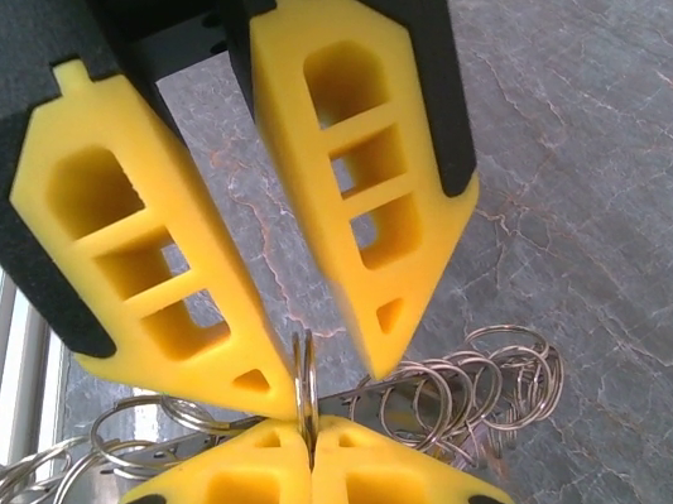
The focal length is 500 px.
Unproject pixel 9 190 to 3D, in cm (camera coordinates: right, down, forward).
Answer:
(-4.2, -0.8, 6.1)

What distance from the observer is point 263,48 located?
0.209 feet

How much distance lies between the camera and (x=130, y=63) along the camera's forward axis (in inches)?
2.89

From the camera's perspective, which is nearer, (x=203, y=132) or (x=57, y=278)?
(x=57, y=278)

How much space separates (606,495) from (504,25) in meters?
0.319

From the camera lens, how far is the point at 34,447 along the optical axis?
0.226 meters

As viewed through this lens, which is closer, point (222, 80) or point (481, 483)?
point (481, 483)

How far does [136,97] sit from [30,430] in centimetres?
23.4

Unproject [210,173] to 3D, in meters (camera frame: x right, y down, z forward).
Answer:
(-0.080, -0.049, 0.310)

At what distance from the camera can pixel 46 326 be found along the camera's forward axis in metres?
0.261

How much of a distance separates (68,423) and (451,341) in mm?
188

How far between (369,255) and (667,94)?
13.12 inches

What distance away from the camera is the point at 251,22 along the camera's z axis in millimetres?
62

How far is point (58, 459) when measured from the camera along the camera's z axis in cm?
21.8

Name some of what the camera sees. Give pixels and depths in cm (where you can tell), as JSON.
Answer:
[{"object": "worktop", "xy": [614, 148], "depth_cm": 30.2}, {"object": "keyring", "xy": [306, 360]}]

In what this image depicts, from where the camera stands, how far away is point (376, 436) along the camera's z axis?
0.081 meters

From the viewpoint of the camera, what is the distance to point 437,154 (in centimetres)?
7.6

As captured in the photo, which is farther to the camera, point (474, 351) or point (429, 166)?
point (474, 351)
